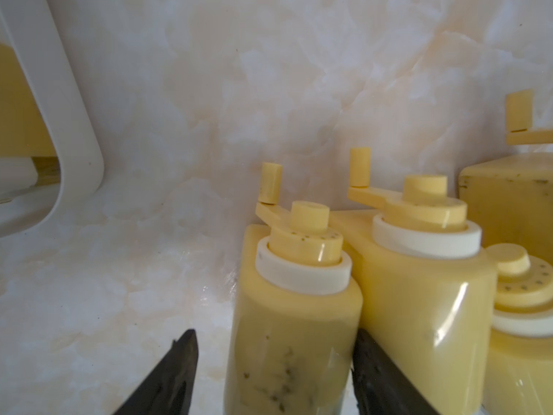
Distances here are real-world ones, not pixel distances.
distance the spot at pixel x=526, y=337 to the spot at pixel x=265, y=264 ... 10.2 cm
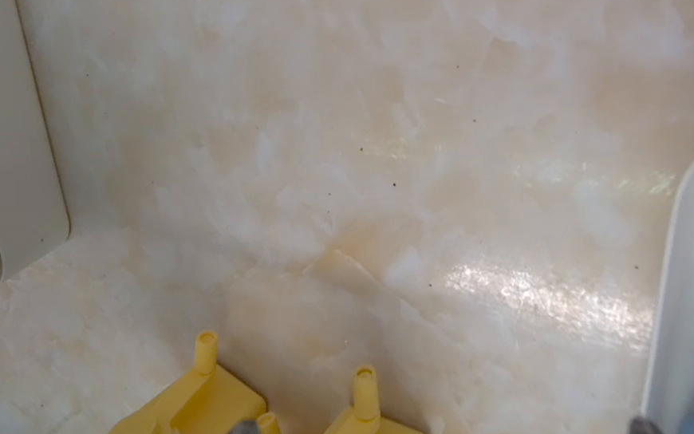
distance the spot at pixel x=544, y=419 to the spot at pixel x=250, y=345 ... 16.2 cm
